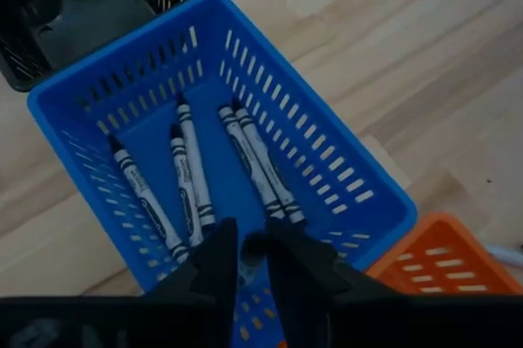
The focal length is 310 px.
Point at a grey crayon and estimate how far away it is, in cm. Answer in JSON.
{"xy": [293, 212], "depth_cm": 18.0}
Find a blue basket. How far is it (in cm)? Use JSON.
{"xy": [199, 53], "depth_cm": 19.0}
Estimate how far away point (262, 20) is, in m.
0.230
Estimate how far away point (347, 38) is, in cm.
23.0
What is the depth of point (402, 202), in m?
0.138
